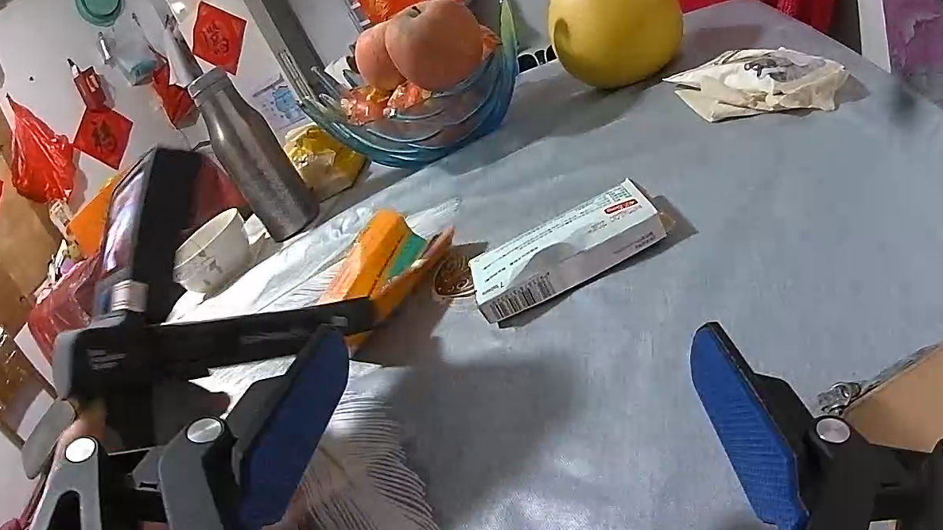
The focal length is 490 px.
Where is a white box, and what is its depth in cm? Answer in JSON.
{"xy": [572, 251], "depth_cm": 23.6}
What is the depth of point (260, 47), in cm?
212.0
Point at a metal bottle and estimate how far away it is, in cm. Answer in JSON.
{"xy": [254, 156], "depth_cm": 47.2}
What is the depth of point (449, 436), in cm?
19.1
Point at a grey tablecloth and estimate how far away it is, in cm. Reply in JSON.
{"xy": [798, 215], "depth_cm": 20.9}
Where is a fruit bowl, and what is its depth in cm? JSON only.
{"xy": [424, 128], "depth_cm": 43.3}
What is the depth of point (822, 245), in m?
0.187
